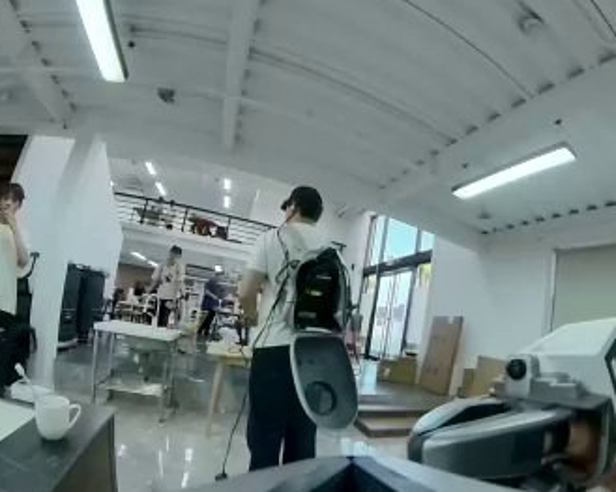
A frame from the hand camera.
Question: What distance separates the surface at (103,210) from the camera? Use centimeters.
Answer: Roughly 435.6 cm.

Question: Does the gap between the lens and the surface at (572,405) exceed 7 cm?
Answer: Yes.

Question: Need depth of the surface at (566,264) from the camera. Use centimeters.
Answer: Roughly 265.7 cm.

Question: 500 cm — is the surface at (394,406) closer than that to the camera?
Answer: Yes.

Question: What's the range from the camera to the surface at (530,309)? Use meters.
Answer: Roughly 2.798 m.

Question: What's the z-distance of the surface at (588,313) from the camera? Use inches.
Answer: Roughly 87.5 in.

